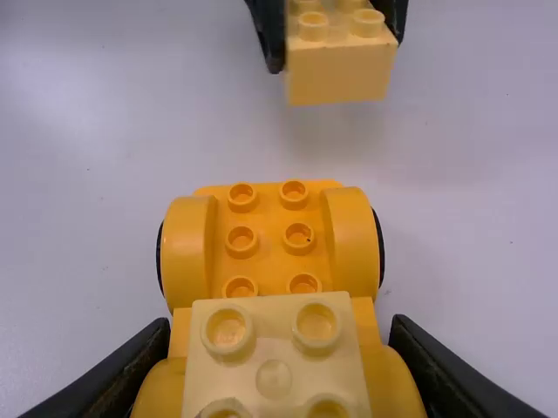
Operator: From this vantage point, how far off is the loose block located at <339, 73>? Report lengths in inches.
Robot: It's 4.0 in away.
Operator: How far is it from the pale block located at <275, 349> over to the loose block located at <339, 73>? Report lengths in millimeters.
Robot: Close to 79 mm.
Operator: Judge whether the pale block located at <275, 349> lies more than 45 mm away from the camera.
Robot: Yep.
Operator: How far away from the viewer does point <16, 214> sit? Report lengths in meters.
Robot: The depth is 0.132 m.
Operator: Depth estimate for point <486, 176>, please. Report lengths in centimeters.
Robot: I'd estimate 13.6 cm.
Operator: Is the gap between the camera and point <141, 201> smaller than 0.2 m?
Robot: Yep.
